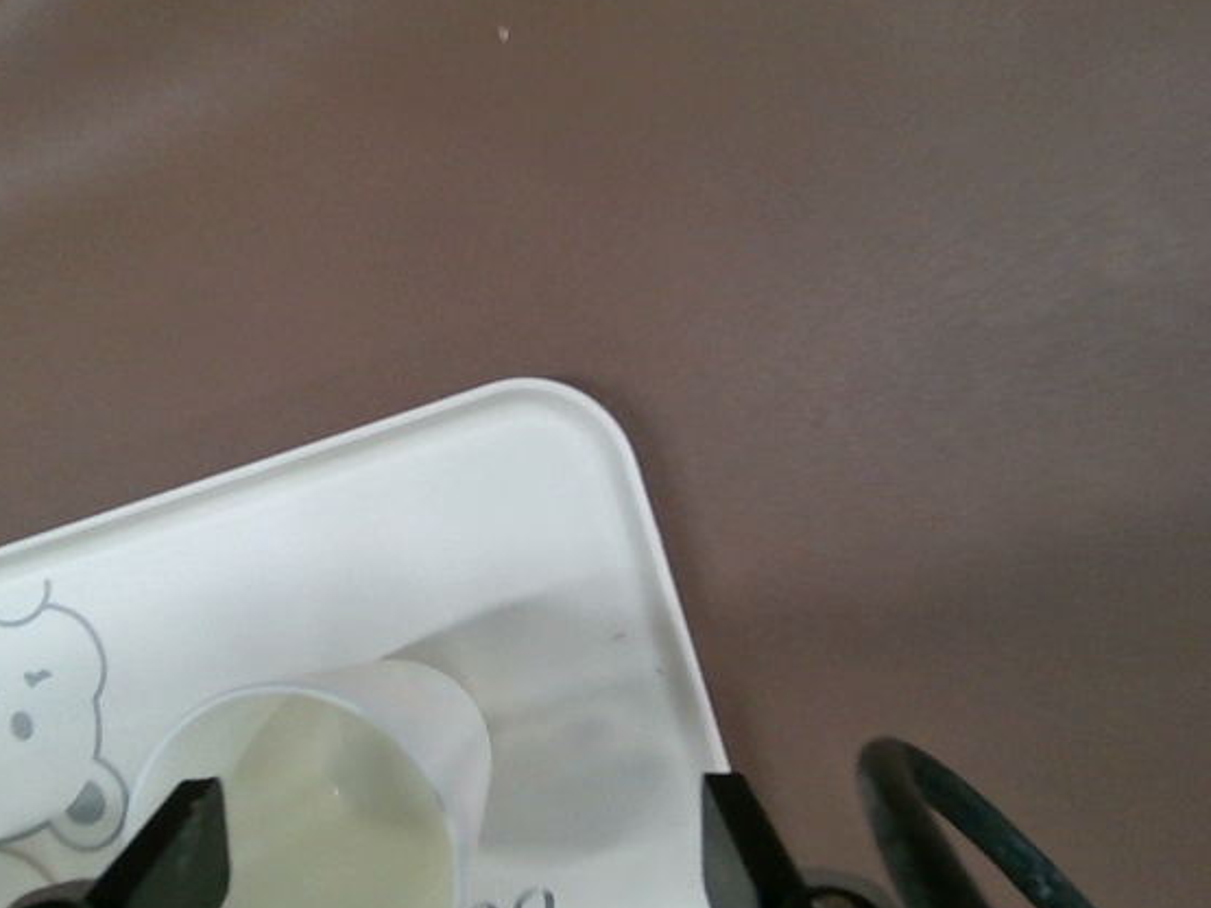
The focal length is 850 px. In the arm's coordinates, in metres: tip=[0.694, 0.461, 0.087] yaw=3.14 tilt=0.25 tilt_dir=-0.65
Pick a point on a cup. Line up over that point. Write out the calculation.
Cup: pixel (328, 828)
Going straight down, the gripper lands at: (539, 690)
Offset right in the image ≈ -0.057 m
Offset up in the image ≈ -0.034 m
Image right, in the arm's axes = (cos(yaw), sin(yaw)) = (cos(3.14), sin(3.14)) = (-1.000, 0.002)
Image up, in the arm's axes = (-sin(yaw), cos(yaw)) = (-0.002, -1.000)
Move = offset right · image right + offset up · image up = -0.057 · (-1.000, 0.002) + (-0.034) · (-0.002, -1.000) = (0.057, 0.034) m
New position = tip + move = (0.694, 0.461) + (0.057, 0.034) = (0.751, 0.495) m
Length of the move = √(0.057² + 0.034²) = 0.066 m
Lined up to begin with (within 0.02 m)? 0.066 ≥ 0.02, so no
